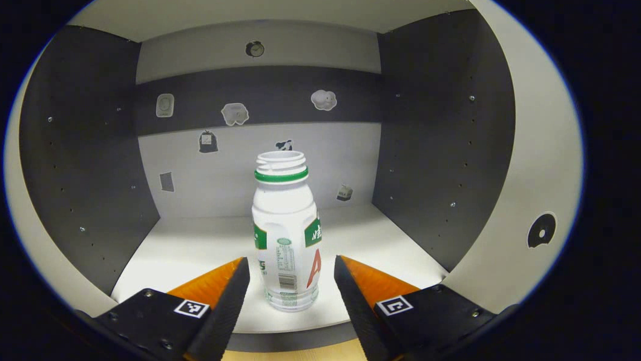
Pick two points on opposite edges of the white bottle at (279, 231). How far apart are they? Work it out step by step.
Physical span ≈ 5.2 cm
Edge pixels: (253, 234), (321, 228)
Span in the image = √((321 - 253)² + (234 - 228)²) = 68 px
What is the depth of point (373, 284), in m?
0.089
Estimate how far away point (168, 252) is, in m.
0.249
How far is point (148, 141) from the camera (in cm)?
29.9
